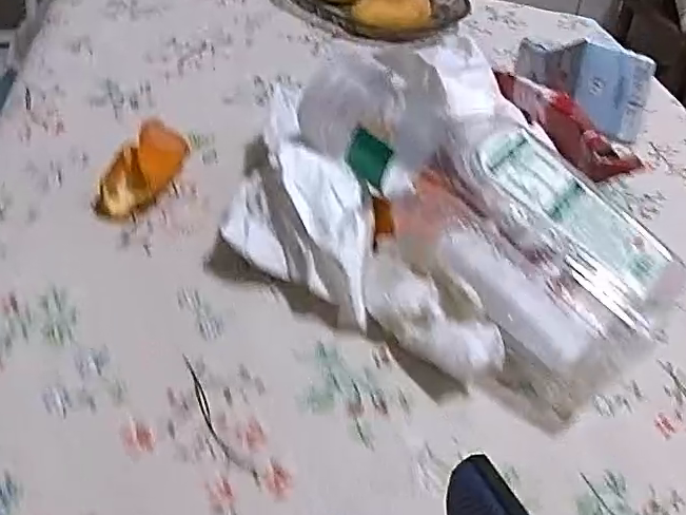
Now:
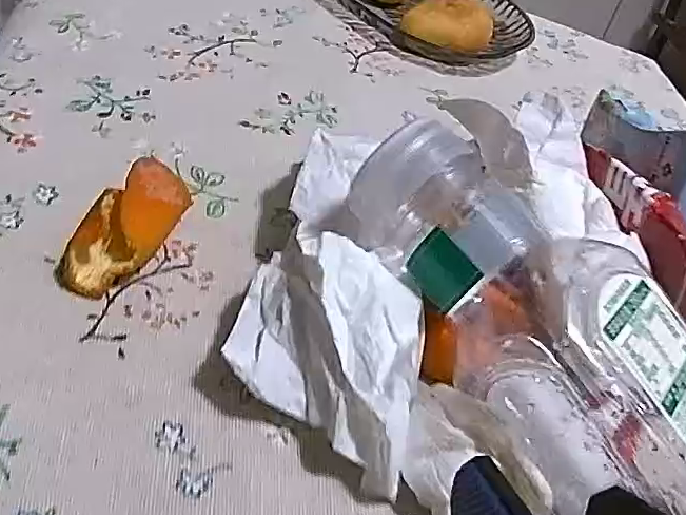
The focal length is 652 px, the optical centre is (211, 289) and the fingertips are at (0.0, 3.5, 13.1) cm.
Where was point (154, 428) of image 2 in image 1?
[176, 295]
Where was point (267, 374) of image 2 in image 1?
[255, 246]
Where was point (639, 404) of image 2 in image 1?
[532, 222]
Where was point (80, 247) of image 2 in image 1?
[110, 186]
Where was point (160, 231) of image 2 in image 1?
[169, 172]
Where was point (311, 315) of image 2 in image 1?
[280, 201]
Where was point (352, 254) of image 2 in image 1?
[303, 154]
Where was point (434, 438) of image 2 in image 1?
[386, 279]
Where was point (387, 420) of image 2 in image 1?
[344, 261]
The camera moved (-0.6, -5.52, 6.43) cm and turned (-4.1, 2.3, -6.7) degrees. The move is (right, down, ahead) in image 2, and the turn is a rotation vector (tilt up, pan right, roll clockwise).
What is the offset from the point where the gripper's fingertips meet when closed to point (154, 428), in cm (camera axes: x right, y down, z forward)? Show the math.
In image 1: (176, 295)
Lens distortion: small
With the camera's turn undone = (176, 295) rotated by (4.1, -2.3, 6.7) degrees = (152, 243)
Shift in y = 243 - 428 = -185 px
Pixels from centre = 243 - 289 = -46 px
Depth = (focal length * move down - pixels from centre * move ahead) / shift = (652 * (-5.52) - (-46) * 6.43) / (-185) = (-3599.04 - (-295.78)) / (-185) = -3303.26 / (-185) = 17.9 cm
Right of the camera = (x - centre x) * depth / focal length = (154 - 211) * 17.9 / 652 = -1.6 cm
Down from the camera = (y - centre y) * depth / focal length = (428 - 289) * 17.9 / 652 = 3.8 cm
Offset = (right, down, depth) - fingertips = (-1.6, 3.8, 17.9) - (0.0, 3.5, 13.1) = (-1.6, 0.3, 4.8) cm
Would the fingertips close on that exact spot? no
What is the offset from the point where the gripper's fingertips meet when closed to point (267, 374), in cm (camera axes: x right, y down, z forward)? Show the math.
In image 1: (255, 246)
Lens distortion: small
With the camera's turn undone = (255, 246) rotated by (4.1, -2.3, 6.7) degrees = (237, 203)
Shift in y = 203 - 374 = -171 px
Pixels from centre = 203 - 289 = -86 px
Depth = (focal length * move down - pixels from centre * move ahead) / shift = (652 * (-5.52) - (-86) * 6.43) / (-171) = (-3599.04 - (-552.98)) / (-171) = -3046.06 / (-171) = 17.8 cm
Right of the camera = (x - centre x) * depth / focal length = (267 - 211) * 17.8 / 652 = 1.5 cm
Down from the camera = (y - centre y) * depth / focal length = (374 - 289) * 17.8 / 652 = 2.3 cm
Offset = (right, down, depth) - fingertips = (1.5, 2.3, 17.8) - (0.0, 3.5, 13.1) = (1.5, -1.2, 4.7) cm
Would the fingertips close on that exact spot? no
